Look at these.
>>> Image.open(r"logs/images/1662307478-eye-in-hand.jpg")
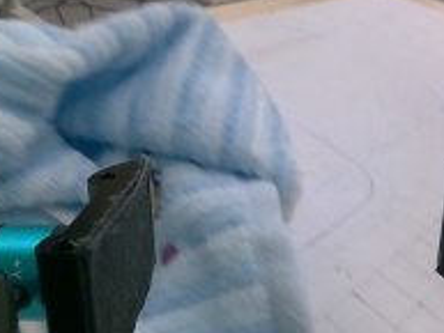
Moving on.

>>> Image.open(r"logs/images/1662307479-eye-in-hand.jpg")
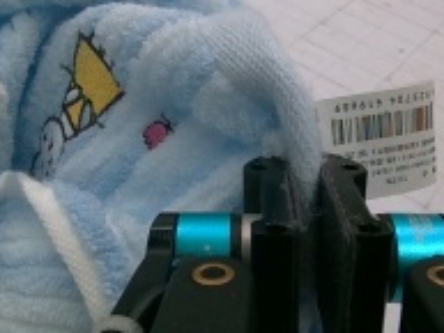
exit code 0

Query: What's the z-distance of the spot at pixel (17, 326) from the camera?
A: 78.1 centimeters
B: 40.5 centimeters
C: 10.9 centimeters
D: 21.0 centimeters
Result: C
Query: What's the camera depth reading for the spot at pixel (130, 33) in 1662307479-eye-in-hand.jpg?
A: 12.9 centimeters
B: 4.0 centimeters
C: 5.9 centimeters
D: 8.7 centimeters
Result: A
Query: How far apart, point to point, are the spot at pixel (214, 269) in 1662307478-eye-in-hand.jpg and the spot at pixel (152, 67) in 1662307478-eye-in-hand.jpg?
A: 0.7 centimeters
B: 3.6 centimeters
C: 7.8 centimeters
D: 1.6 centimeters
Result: C
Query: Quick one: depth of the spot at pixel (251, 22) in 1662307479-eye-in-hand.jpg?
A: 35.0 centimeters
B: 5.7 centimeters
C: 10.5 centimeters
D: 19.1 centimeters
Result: C
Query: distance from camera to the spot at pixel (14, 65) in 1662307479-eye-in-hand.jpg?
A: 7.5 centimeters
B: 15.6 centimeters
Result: B
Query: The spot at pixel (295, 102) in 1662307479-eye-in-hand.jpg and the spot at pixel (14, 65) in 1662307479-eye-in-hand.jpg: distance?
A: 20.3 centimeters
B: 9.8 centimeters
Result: B
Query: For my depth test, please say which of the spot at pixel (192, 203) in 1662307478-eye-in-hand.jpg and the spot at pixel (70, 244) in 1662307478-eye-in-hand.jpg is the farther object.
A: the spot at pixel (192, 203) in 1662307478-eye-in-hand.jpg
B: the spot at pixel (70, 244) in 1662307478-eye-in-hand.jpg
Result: A
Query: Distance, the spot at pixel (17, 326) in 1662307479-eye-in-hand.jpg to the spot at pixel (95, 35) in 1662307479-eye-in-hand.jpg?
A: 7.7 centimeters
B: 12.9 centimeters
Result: A
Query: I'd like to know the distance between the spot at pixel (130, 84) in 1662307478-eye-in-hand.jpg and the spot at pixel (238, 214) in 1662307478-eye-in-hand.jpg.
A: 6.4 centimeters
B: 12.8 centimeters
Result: A
